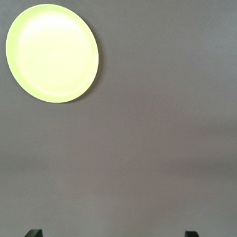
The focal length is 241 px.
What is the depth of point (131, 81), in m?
0.52
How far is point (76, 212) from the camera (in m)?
0.63
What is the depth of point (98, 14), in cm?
47.0
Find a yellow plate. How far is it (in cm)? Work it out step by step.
Location: (52, 53)
Edges: (20, 85), (84, 21)
Span in pixels = √((84 - 20)² + (85 - 21)²) = 91 px
True span ≈ 18.7 cm
Distance from the camera = focal length · true span / span in pixels = 241 · 18.7 / 91 = 49.5 cm
